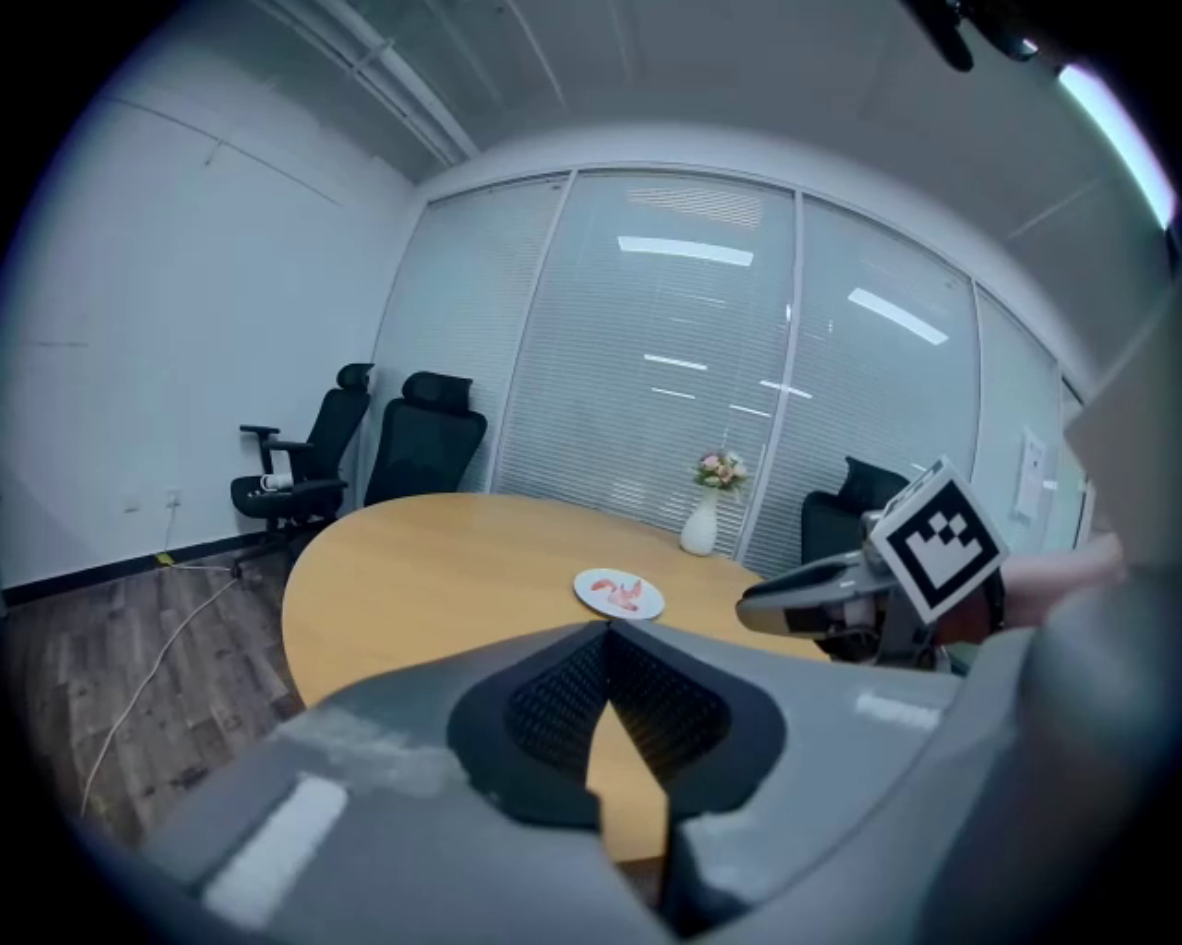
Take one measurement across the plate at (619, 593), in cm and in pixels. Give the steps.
Actual size: about 15.3 cm
Edges: (572, 584), (663, 604)
Size in the image = sqrt((663 - 572)^2 + (604 - 584)^2) = 93 px
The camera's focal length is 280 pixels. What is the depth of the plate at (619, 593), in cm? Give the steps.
Distance = focal length * actual size / size in the image = 280 * 15.3 / 93 = 46.1 cm
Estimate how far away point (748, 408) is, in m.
0.913
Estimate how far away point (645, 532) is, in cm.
87.5
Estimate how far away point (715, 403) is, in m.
0.941
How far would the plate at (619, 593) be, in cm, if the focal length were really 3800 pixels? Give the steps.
Distance = focal length * actual size / size in the image = 3800 * 15.3 / 93 = 625.2 cm
